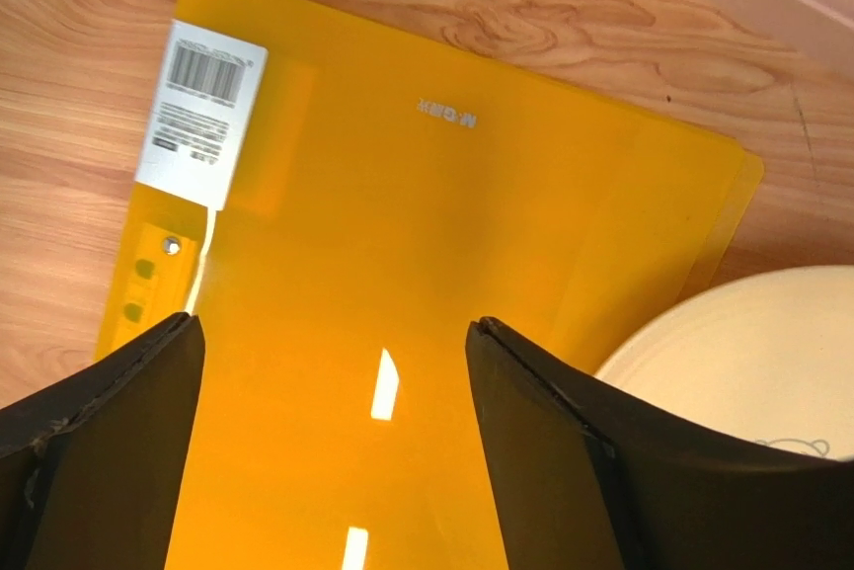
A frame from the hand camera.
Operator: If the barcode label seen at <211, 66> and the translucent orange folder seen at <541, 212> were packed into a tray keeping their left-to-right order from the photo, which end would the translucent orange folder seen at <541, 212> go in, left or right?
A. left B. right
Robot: B
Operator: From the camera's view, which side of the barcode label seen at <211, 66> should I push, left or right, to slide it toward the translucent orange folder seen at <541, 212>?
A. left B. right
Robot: A
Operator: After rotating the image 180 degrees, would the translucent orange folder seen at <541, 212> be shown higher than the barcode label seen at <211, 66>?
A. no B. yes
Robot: B
